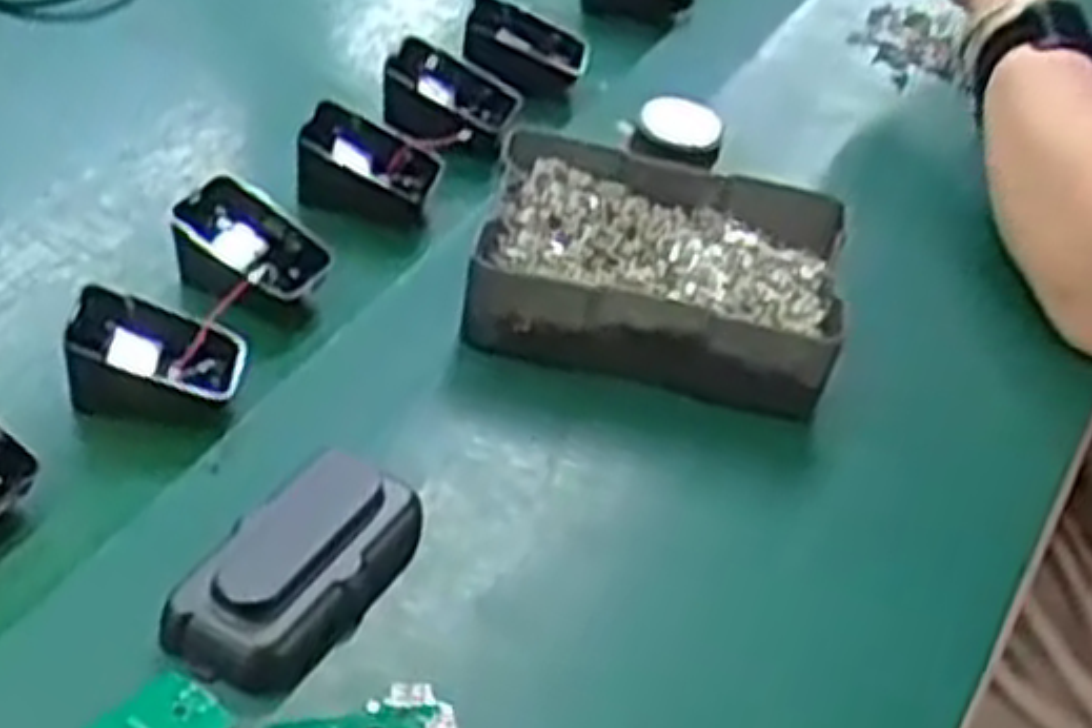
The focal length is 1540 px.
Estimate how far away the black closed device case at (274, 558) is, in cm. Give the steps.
Endpoints: (393, 476), (199, 675)
Real size ≈ 9.9 cm
Size in pixels = √((393 - 199)² + (675 - 476)²) = 278 px
Depth = focal length × real size / size in pixels = 1540 × 9.9 / 278 = 54.8 cm
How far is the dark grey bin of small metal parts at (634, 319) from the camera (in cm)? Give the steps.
Endpoints: (474, 244), (845, 326)
Real size ≈ 17.1 cm
Size in pixels = √((845 - 474)² + (326 - 244)²) = 380 px
Depth = focal length × real size / size in pixels = 1540 × 17.1 / 380 = 69.3 cm
